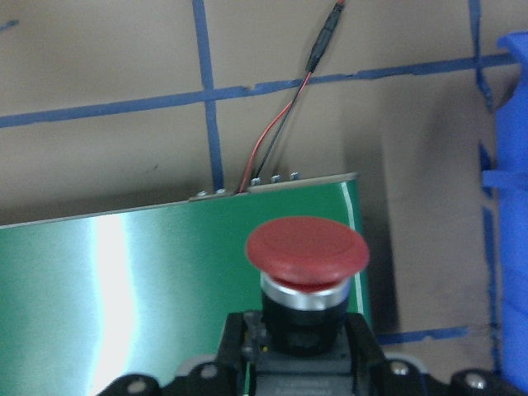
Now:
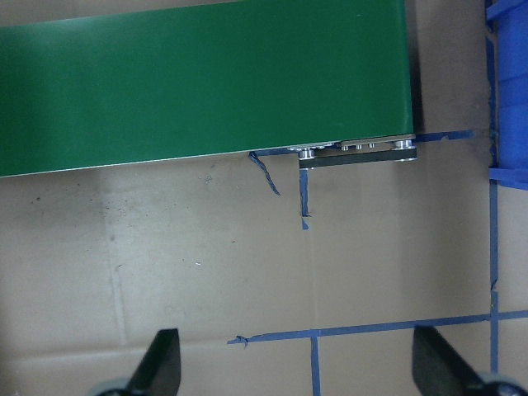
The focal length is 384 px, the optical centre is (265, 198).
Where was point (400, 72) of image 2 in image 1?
[353, 295]
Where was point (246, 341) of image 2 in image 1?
out of view
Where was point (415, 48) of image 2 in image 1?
[384, 223]
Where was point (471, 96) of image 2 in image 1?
[463, 283]
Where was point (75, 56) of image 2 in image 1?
out of view
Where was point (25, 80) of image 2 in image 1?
out of view
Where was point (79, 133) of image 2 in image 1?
out of view
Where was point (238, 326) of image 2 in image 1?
out of view
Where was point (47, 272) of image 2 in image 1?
out of view
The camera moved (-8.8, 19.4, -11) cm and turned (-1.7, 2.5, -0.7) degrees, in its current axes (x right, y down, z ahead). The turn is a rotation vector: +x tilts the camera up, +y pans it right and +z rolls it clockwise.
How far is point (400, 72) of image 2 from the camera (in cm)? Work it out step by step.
In image 1: (353, 295)
Lens distortion: small
Corrected for the turn = (353, 295) rotated by (1.7, -2.5, 0.7) degrees = (334, 283)
Disparity in y = 283 − 72 = 211 px
Pixels from centre = 283 − 198 = 85 px
Depth = (focal length × move down − pixels from centre × move ahead) ÷ disparity = (384 × 19.4 − 85 × (-11)) ÷ 211 = (7449.6 − (-935)) ÷ 211 = 8384.6 ÷ 211 = 39.7 cm
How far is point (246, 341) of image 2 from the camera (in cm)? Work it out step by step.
In image 1: out of view, so can't triangulate
Depth by eye ≈ 50.0 cm
